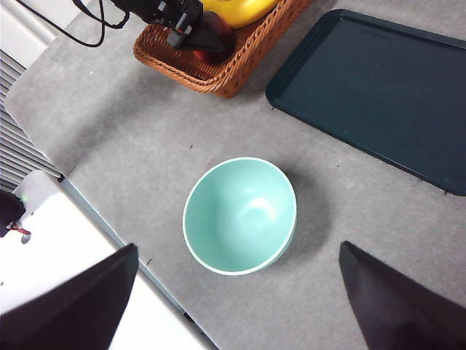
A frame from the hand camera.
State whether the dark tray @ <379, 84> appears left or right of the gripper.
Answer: right
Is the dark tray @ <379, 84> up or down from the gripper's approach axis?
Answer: up
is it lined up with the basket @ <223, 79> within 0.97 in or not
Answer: No.
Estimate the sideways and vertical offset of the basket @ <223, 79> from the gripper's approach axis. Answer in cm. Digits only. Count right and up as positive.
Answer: [-1.8, 3.5]
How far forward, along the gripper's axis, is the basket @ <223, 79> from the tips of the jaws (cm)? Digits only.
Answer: 30.3
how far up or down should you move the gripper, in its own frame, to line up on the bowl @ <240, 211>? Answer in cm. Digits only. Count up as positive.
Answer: -10.6
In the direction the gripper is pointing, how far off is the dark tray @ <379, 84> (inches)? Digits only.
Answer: 11.3
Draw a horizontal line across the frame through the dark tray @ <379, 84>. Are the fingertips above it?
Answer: No.
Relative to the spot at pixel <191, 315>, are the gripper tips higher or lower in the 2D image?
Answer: Higher.
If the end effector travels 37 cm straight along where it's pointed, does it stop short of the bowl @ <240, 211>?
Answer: No.
